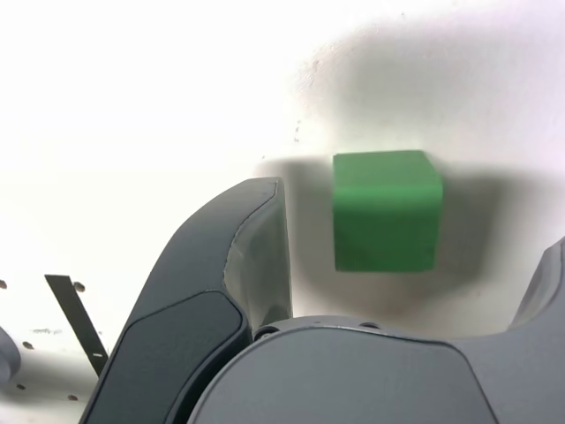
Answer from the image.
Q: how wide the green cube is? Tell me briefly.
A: roughly 3.9 cm
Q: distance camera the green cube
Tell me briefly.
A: Approximately 12.7 cm.
